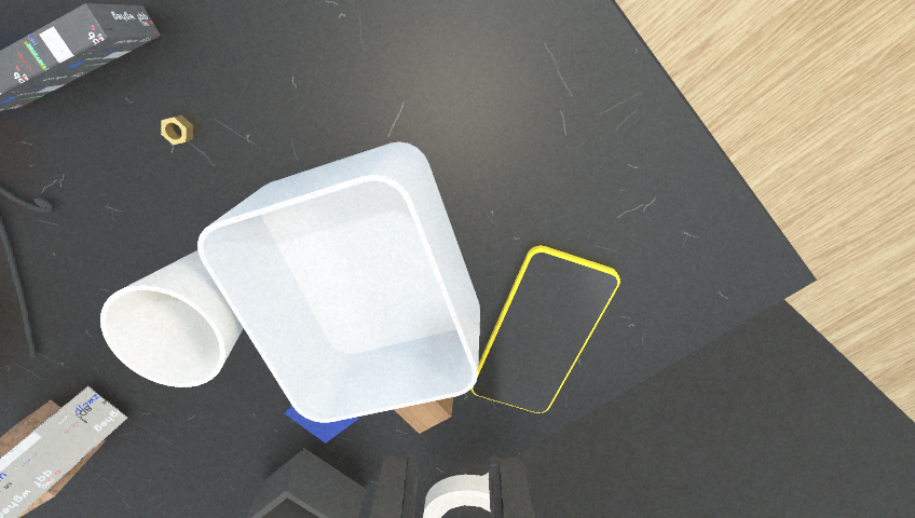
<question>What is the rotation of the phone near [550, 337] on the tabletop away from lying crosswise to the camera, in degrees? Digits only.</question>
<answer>72</answer>
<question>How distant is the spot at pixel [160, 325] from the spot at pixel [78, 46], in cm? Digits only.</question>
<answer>17.1</answer>
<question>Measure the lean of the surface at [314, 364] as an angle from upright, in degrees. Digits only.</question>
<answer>0</answer>
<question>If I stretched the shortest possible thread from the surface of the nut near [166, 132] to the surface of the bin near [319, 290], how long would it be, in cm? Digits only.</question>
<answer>5.2</answer>
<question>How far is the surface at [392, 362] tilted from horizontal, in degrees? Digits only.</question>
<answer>90</answer>
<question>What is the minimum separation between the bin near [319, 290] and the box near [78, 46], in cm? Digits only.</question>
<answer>10.4</answer>
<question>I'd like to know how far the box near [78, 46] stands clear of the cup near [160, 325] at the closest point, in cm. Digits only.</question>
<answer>12.1</answer>
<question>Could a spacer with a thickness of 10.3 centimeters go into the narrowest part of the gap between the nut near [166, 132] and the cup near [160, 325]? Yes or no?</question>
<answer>no</answer>
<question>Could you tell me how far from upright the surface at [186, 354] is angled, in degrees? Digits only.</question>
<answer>8</answer>
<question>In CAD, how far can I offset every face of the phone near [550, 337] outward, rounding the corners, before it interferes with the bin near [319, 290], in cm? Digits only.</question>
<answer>1.4</answer>
